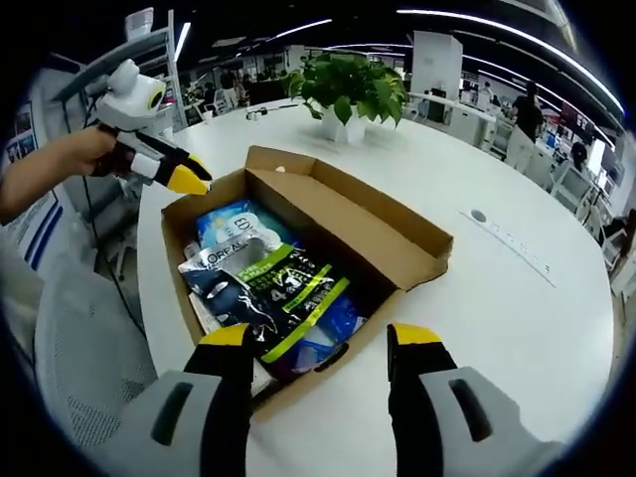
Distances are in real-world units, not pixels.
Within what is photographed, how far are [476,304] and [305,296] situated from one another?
23.4 centimetres

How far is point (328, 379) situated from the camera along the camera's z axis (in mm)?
176

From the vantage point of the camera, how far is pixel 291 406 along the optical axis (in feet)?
0.51

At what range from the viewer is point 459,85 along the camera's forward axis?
126.39 inches

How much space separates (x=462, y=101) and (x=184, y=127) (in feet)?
17.75

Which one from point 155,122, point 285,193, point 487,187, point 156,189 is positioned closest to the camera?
point 285,193

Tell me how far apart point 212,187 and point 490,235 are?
0.50 metres

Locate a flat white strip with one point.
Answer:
(507, 243)

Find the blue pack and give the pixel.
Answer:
(228, 224)

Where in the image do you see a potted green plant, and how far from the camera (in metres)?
(352, 84), 0.442 metres

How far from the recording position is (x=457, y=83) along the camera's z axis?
319.0 cm

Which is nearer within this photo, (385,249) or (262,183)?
(385,249)

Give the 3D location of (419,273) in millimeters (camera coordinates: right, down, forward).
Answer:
(101, 39, 191)

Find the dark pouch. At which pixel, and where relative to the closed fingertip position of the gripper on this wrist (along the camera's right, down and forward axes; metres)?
(269, 293), offset (-0.056, -0.002, 0.053)

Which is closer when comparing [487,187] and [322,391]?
[322,391]

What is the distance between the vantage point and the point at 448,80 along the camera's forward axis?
3.24 m

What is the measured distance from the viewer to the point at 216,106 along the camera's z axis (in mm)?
4009

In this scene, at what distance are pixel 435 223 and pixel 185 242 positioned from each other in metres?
0.42

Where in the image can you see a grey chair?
(60, 328)

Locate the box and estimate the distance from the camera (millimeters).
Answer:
[397,249], 229 millimeters

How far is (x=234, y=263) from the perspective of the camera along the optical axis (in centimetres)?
21.4

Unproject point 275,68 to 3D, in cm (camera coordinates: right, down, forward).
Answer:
(-125.5, -483.2, 455.7)

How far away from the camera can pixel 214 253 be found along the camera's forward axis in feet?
0.74
